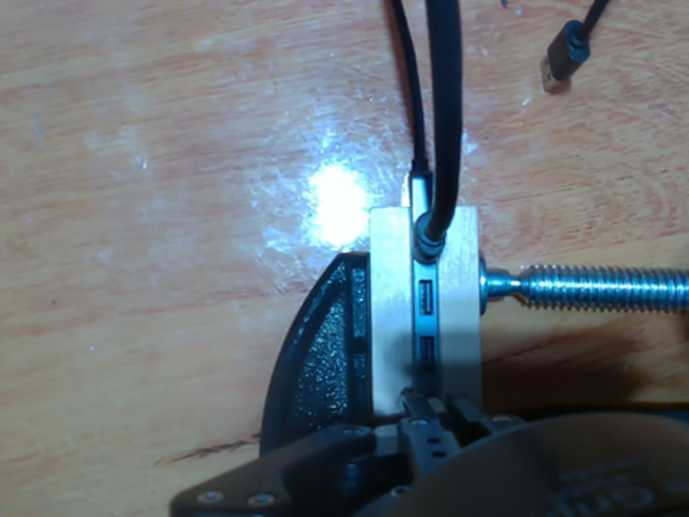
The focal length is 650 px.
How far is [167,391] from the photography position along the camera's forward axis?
25.9 cm

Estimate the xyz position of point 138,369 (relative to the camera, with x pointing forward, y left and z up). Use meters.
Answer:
(0.260, 0.083, -0.045)

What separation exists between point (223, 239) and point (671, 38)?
7.55 inches

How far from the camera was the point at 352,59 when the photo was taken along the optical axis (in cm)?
26.1

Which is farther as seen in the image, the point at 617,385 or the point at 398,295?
the point at 617,385

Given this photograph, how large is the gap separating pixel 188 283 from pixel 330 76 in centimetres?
10.1

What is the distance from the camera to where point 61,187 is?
263 mm

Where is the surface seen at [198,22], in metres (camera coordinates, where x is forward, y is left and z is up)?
(0.264, 0.059, 0.096)

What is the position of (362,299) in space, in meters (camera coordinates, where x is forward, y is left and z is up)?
(0.235, -0.006, -0.015)

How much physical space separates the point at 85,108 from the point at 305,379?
142 millimetres

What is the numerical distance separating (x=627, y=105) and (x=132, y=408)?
229 mm

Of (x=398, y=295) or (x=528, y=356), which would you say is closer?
(x=398, y=295)

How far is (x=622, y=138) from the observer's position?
0.256m

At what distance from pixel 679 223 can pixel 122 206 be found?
21.9 centimetres

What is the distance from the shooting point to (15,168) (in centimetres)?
26.4

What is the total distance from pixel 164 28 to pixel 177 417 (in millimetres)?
158

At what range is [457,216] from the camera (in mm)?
232

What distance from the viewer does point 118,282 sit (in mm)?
261

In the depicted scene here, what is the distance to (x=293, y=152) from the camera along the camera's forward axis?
261 mm

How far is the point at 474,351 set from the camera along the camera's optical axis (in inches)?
9.04
